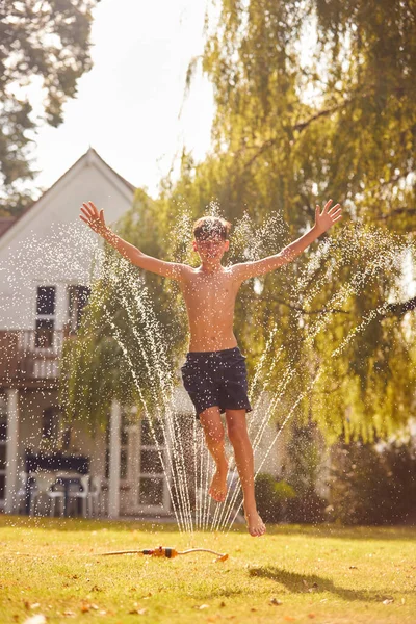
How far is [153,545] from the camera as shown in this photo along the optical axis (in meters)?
11.4

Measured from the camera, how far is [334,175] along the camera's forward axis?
46.0 ft

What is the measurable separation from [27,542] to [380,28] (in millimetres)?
7316

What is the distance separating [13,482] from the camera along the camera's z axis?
71.4ft

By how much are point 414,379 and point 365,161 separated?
272 centimetres

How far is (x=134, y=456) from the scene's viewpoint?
2198cm

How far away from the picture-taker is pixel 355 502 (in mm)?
18328

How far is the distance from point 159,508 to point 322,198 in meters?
8.85

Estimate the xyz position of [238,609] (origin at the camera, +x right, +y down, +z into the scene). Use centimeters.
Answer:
(16, 156, 597)

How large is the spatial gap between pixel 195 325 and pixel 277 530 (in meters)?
8.93

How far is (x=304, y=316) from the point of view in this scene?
14.1 meters

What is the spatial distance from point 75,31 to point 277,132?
1621cm

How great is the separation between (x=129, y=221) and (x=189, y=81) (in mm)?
3314

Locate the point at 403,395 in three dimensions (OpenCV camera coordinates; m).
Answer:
(2.45, 1.05, 14.33)

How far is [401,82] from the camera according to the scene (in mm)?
13609

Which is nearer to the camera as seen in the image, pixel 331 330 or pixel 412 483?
pixel 331 330

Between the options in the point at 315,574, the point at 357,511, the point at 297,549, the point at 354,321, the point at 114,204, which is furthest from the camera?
the point at 114,204

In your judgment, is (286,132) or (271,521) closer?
(286,132)

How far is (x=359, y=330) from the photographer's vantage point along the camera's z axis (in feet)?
45.0

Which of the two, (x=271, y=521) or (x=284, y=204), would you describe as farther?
(x=271, y=521)

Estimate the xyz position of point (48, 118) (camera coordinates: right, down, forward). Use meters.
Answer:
(-4.37, -5.31, 31.20)

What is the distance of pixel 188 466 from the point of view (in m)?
19.5

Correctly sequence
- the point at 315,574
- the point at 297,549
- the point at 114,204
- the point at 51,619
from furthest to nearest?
the point at 114,204 > the point at 297,549 > the point at 315,574 > the point at 51,619
